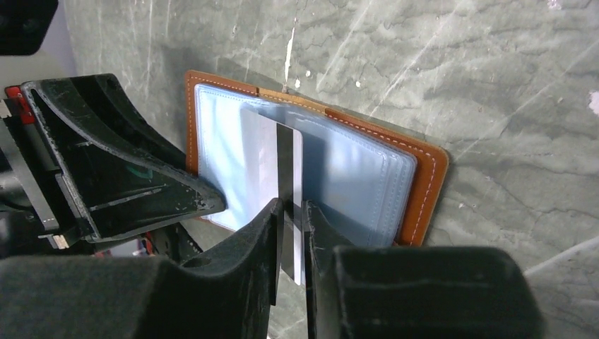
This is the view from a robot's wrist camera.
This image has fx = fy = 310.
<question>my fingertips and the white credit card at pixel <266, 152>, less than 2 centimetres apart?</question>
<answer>No</answer>
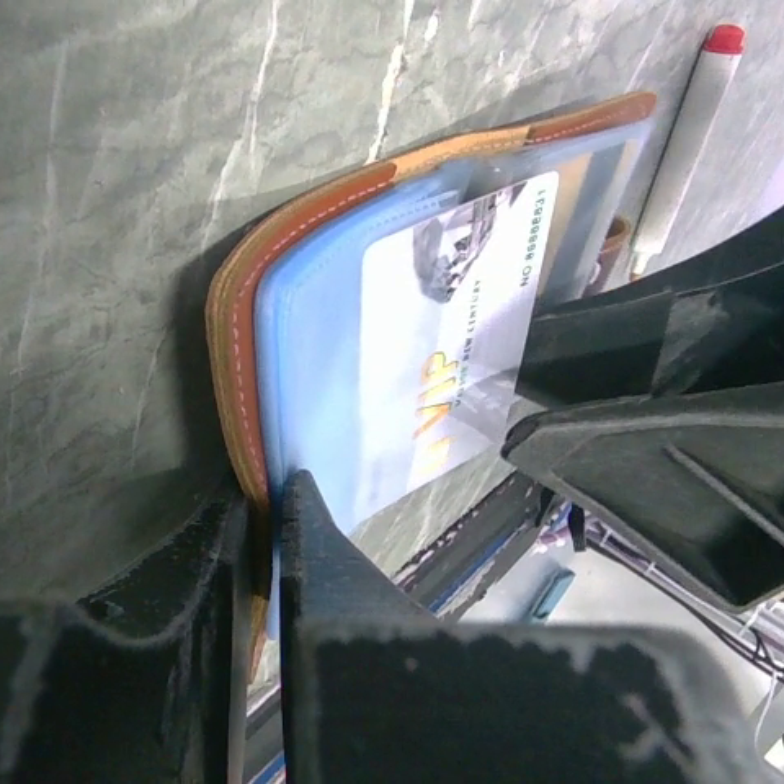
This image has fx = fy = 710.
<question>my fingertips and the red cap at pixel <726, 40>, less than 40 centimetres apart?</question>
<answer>Yes</answer>
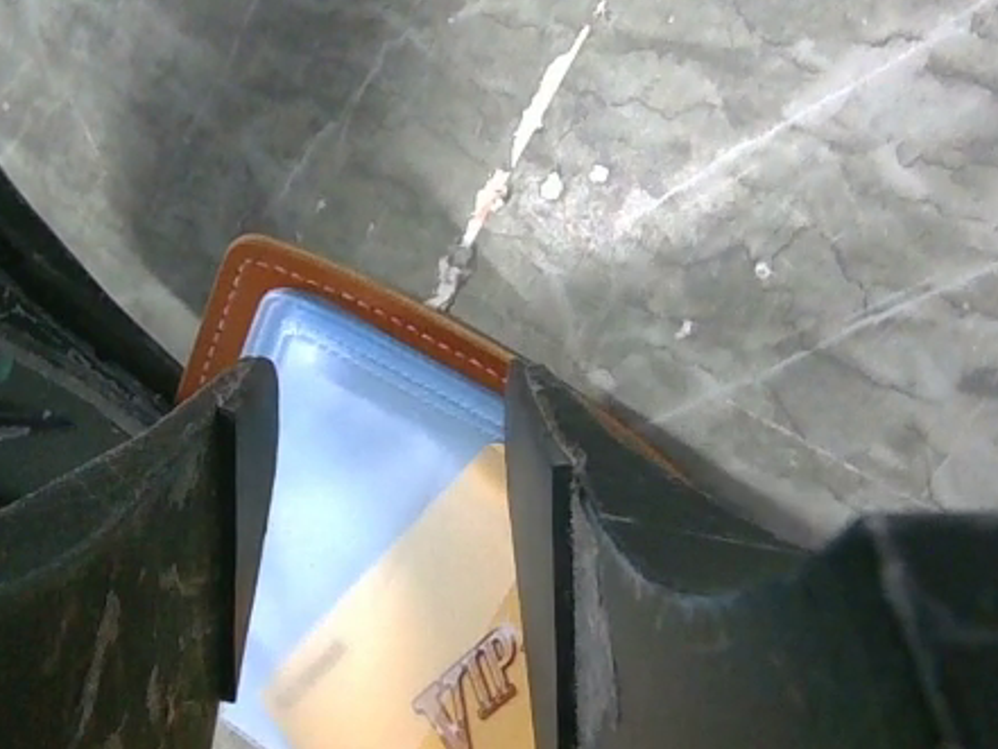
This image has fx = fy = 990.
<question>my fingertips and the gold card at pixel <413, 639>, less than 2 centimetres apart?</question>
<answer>No</answer>
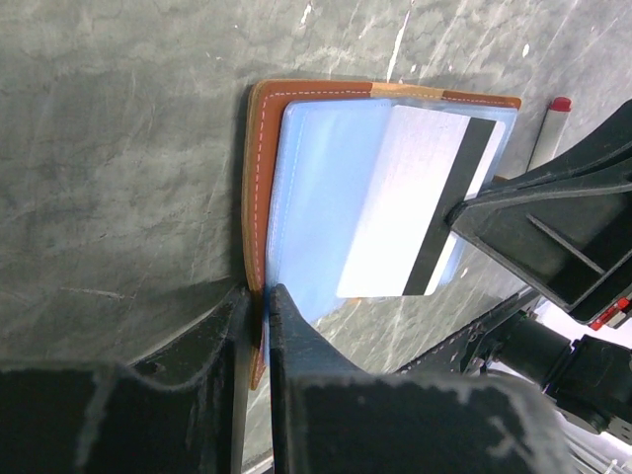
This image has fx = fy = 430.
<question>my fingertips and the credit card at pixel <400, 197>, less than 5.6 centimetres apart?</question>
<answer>No</answer>
